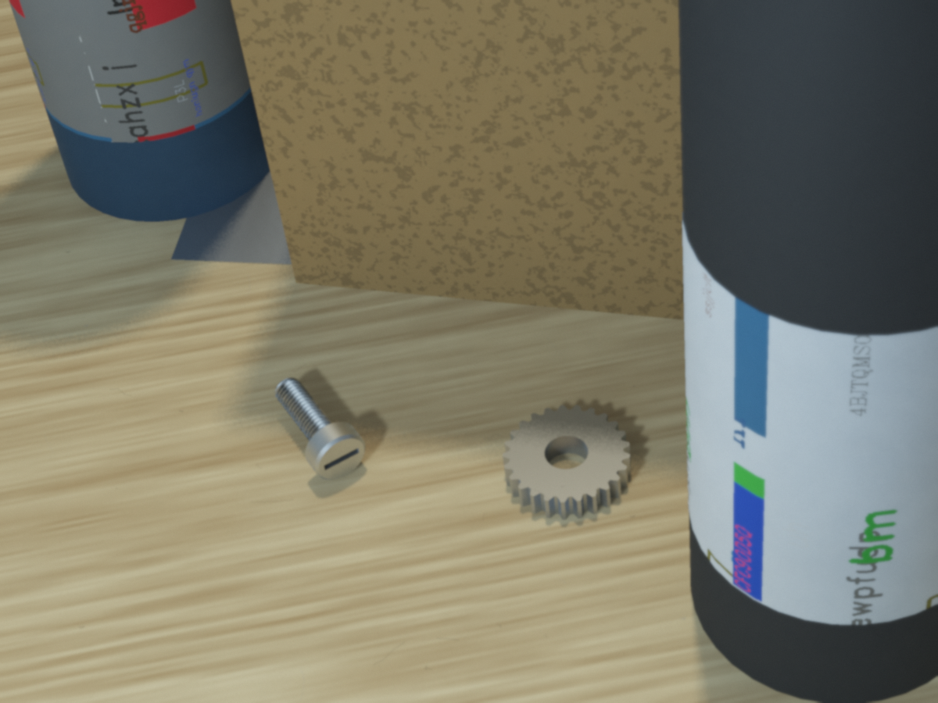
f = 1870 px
What's the minimum gripper opening that fits around the gear at (568, 483) in mm? Use a full sentence.
A grasp on the gear at (568, 483) requires a jaw opening of about 41 millimetres.
From the camera, how far is the bolt at (324, 436) in mm? Use a full sentence.
The photo places the bolt at (324, 436) at a depth of 611 millimetres.
Please tell me the depth of the gear at (568, 483) as seen from the camera. Measure in mm. Use a full sentence.
The estimated depth of the gear at (568, 483) from the camera is 600 millimetres.
